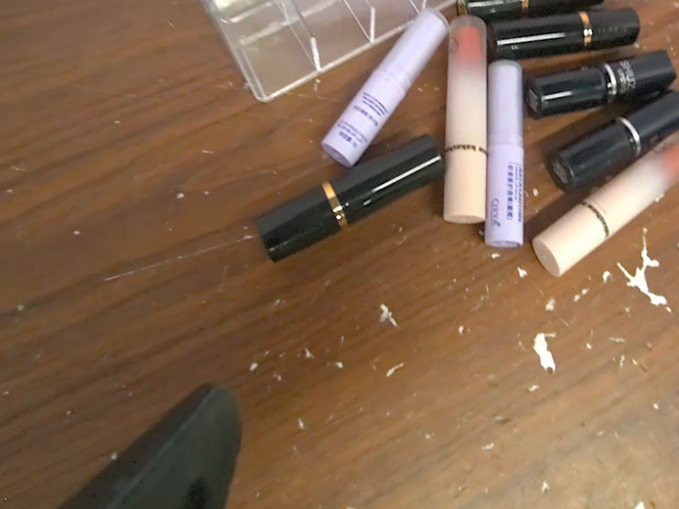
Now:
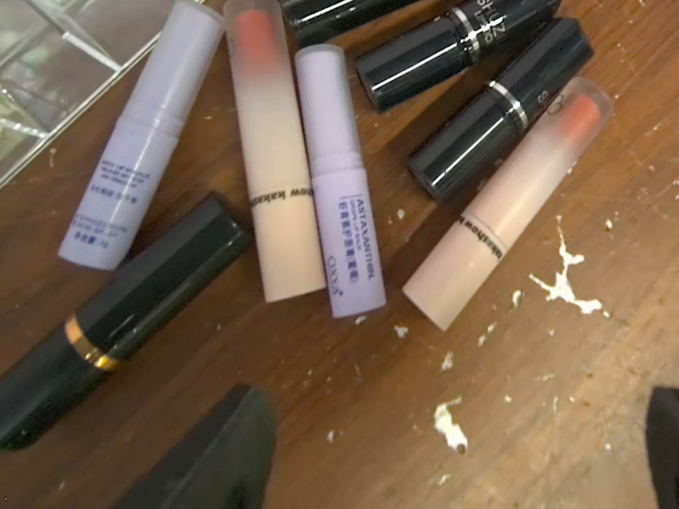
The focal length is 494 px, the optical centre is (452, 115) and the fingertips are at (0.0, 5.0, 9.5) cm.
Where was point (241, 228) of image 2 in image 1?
[441, 162]
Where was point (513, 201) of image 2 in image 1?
[622, 201]
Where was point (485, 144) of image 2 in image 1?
[608, 158]
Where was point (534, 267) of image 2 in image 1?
[622, 259]
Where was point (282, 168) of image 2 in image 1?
[474, 131]
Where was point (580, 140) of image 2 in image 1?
[672, 177]
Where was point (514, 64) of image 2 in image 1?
[637, 111]
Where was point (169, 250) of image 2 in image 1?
[396, 160]
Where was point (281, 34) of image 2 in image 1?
[484, 47]
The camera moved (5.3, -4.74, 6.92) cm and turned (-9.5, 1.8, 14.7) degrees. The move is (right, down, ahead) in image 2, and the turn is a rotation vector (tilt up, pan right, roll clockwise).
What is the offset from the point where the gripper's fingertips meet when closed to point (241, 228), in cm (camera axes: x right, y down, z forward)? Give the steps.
In image 1: (441, 162)
Lens distortion: small
With the camera's turn undone = (441, 162) rotated by (9.5, -1.8, -14.7) degrees = (427, 84)
Disparity in x = 427 - 241 = 186 px
Pixels from centre = 427 - 452 = -25 px
Depth = (focal length × move right - pixels from centre × move ahead) / disparity = (494 × 5.3 - (-25) × 6.92) / 186 = (2618.2 - (-173)) / 186 = 2791.2 / 186 = 15.0 cm
Right of the camera ≈ -6.4 cm
Down from the camera ≈ 3.2 cm
From the fingertips = (right, down, depth) - fingertips = (-6.4, 3.2, 15.0) - (0.0, 5.0, 9.5) = (-6.4, -1.8, 5.5) cm
Between the fingers? no
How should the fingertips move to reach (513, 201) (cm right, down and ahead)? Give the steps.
In image 1: (622, 201)
Lens distortion: small
With the camera's turn undone = (622, 201) rotated by (9.5, -1.8, -14.7) degrees = (609, 76)
Disparity in y = 76 - 201 = -125 px
Pixels from centre = 76 - 115 = -39 px
Depth = (focal length × move down - pixels from centre × move ahead) / disparity = (494 × (-4.74) - (-39) × 6.92) / (-125) = (-2341.56 - (-269.88)) / (-125) = -2071.68 / (-125) = 16.6 cm
Right of the camera ≈ 2.0 cm
Down from the camera ≈ 2.7 cm
From the fingertips = (right, down, depth) - fingertips = (2.0, 2.7, 16.6) - (0.0, 5.0, 9.5) = (2.0, -2.3, 7.1) cm
Between the fingers? no
